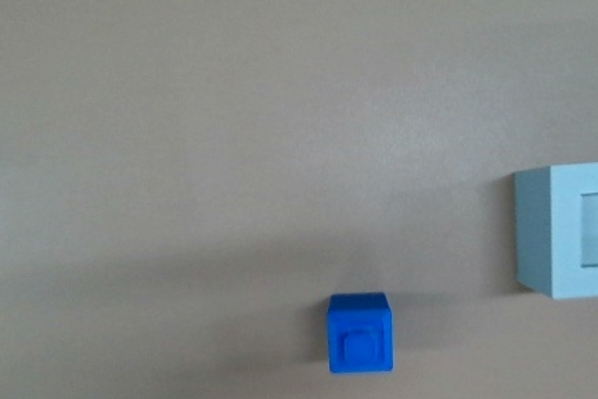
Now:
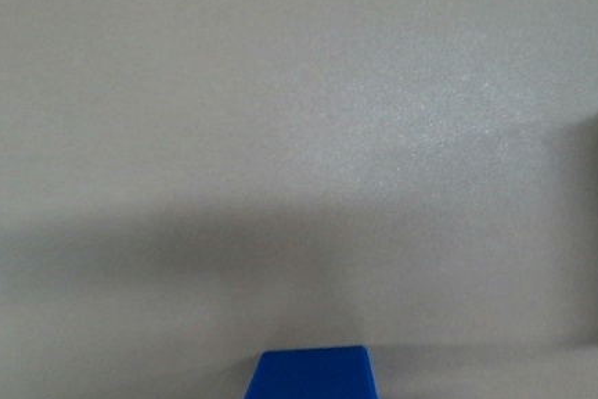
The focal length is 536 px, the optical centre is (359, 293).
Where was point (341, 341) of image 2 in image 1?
[372, 290]
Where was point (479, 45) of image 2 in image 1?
[442, 142]
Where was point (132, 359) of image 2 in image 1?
[265, 297]
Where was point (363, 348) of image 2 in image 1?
[383, 293]
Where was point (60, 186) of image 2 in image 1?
[236, 210]
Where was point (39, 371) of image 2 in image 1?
[219, 303]
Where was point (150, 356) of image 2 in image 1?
[275, 296]
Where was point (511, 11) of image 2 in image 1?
[458, 126]
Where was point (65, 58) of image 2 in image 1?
[243, 149]
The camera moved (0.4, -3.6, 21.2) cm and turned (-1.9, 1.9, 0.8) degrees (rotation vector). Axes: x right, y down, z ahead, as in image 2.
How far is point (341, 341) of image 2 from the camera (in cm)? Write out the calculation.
Match in image 1: (372, 290)
Lens distortion: small
Corrected for the turn = (372, 290) rotated by (1.9, -1.9, -0.8) degrees = (354, 272)
Shift in y = 272 - 341 = -69 px
Pixels from centre = 272 - 293 = -21 px
Depth = (focal length * move down - pixels from centre * move ahead) / shift = (536 * (-3.6) - (-21) * 21.2) / (-69) = (-1929.6 - (-445.2)) / (-69) = -1484.4 / (-69) = 21.5 cm
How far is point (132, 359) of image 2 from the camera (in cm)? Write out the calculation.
Match in image 1: (265, 297)
Lens distortion: small
Corrected for the turn = (265, 297) rotated by (1.9, -1.9, -0.8) degrees = (246, 281)
Shift in x = 246 - 132 = 114 px
Pixels from centre = 246 - 359 = -113 px
Depth = (focal length * move right - pixels from centre * move ahead) / shift = (536 * 0.4 - (-113) * 21.2) / 114 = (214.4 - (-2395.6)) / 114 = 2610 / 114 = 22.9 cm
